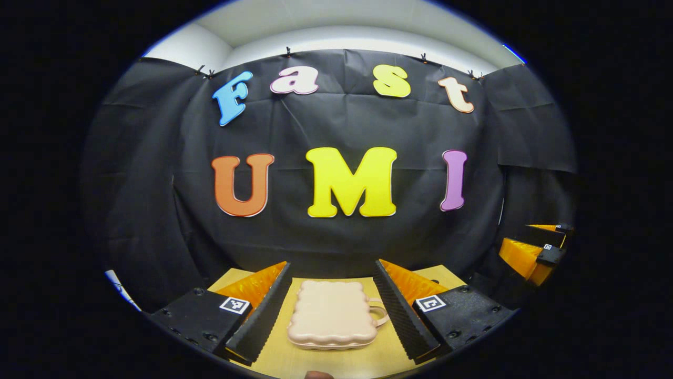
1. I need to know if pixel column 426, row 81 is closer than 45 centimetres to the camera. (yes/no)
No
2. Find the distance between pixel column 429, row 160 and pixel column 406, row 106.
About 28.9 centimetres
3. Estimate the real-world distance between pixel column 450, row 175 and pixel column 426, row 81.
About 56.9 centimetres
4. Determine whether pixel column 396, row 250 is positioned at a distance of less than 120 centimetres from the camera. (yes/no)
Yes
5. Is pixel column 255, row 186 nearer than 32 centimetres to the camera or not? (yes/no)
No
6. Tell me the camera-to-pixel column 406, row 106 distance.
About 59.6 centimetres
